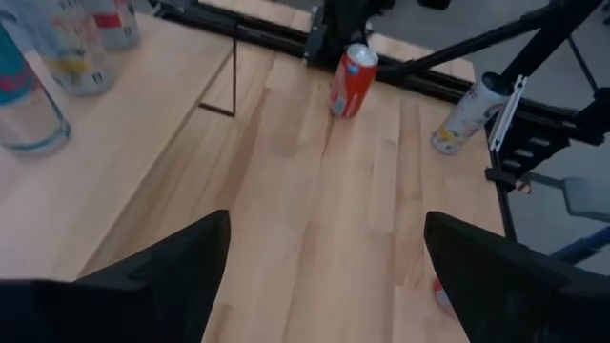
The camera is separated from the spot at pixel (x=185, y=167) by 47.0 cm.
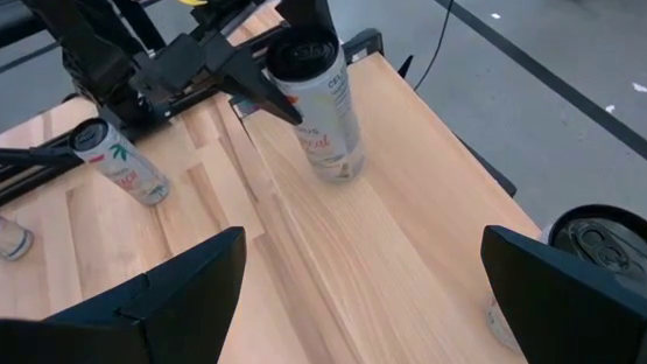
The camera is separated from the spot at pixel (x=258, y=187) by 59.3 cm.
